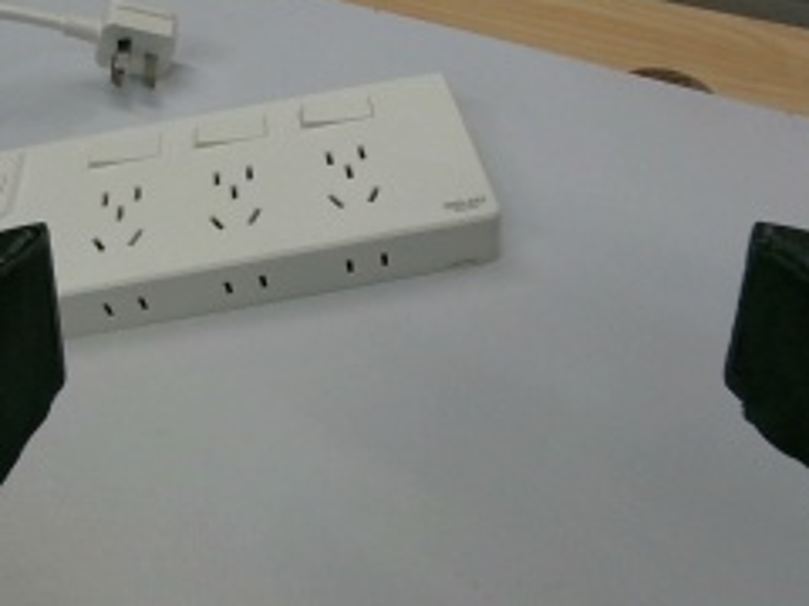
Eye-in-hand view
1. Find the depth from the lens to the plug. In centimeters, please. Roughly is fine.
35
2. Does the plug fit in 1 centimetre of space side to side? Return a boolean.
False
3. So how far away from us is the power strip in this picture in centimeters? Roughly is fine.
27
